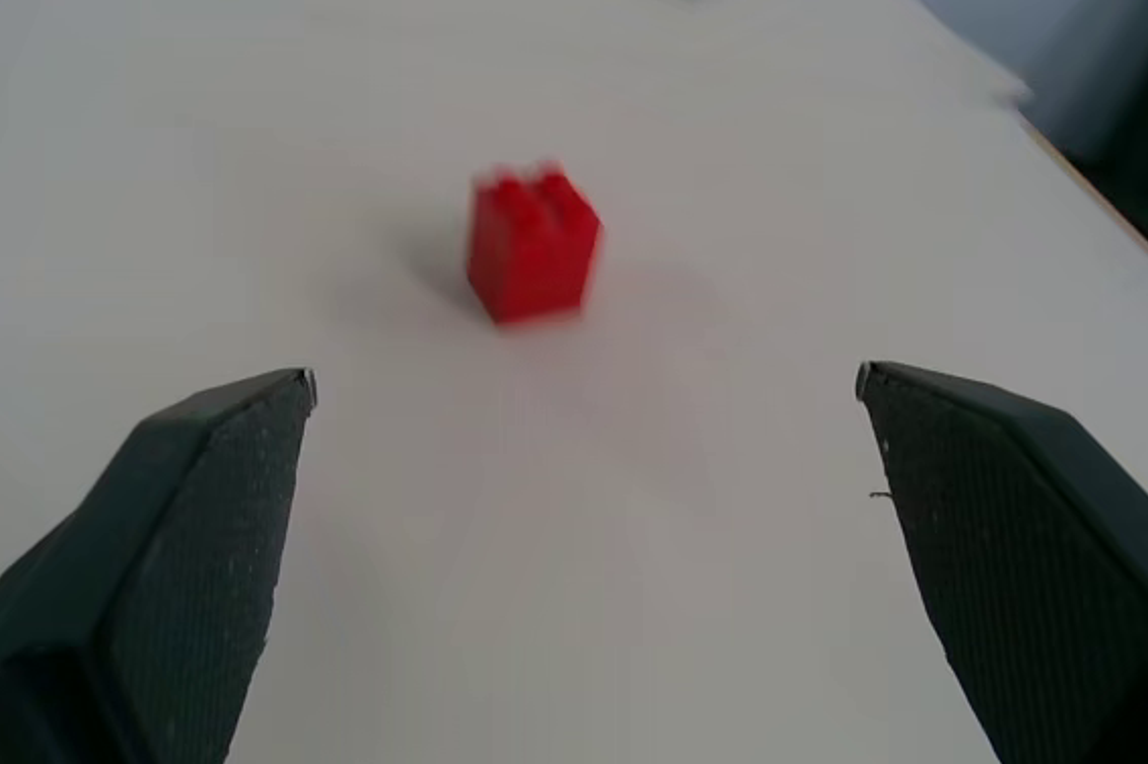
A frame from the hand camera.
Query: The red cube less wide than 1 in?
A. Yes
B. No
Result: B
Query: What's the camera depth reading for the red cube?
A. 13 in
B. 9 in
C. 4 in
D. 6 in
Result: B
